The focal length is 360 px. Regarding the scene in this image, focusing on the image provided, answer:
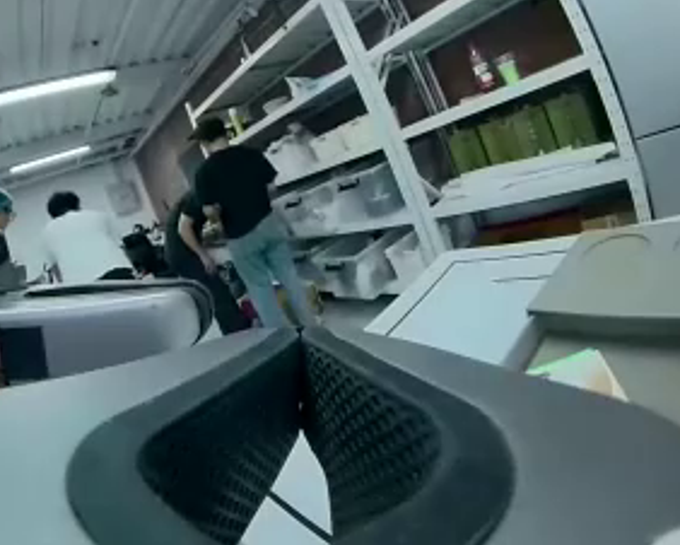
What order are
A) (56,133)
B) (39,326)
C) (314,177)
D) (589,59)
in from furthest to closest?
1. (56,133)
2. (314,177)
3. (589,59)
4. (39,326)

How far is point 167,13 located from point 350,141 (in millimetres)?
2434

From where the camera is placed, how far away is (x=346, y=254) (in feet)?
8.484

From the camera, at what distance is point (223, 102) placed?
2.911m

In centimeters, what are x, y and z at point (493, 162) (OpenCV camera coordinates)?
(79.8, -52.1, 177.0)

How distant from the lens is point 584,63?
3.440 feet

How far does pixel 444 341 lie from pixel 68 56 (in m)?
4.082

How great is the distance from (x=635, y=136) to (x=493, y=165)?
73.1cm

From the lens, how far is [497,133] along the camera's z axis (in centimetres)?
166.5

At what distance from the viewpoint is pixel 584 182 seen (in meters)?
1.312

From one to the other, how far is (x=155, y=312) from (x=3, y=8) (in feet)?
10.669

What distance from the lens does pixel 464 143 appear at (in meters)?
1.814

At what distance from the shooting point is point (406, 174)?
1819 millimetres

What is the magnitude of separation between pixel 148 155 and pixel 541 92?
5.601m

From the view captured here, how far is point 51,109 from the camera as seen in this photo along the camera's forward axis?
11.347 feet

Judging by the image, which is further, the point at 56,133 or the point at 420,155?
the point at 56,133

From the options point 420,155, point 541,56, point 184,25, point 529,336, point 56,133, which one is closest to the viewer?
point 529,336

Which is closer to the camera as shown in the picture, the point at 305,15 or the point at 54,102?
the point at 305,15

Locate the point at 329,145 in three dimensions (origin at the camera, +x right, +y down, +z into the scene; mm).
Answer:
(-58, -757, 2130)

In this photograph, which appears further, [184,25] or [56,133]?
[56,133]

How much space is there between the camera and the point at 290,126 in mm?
2444

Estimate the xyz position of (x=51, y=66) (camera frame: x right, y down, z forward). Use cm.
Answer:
(-292.1, -186.8, 258.4)

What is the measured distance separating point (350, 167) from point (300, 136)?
0.451 m
